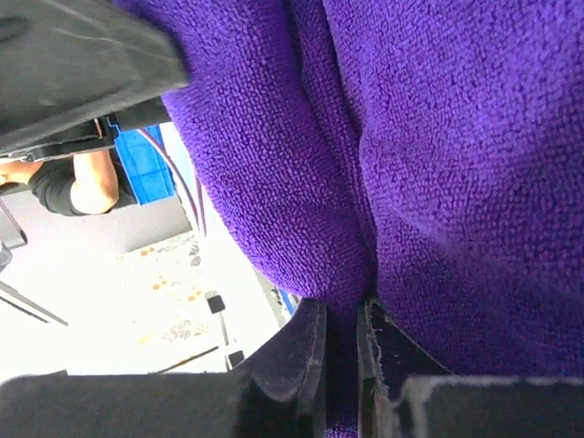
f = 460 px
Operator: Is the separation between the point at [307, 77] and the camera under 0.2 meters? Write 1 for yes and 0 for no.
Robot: 1
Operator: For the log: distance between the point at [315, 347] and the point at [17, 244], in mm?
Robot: 941
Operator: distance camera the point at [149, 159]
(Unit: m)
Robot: 1.056
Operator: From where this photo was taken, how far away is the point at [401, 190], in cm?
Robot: 10.1
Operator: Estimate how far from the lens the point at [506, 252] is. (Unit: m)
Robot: 0.079
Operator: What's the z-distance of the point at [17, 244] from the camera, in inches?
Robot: 34.9
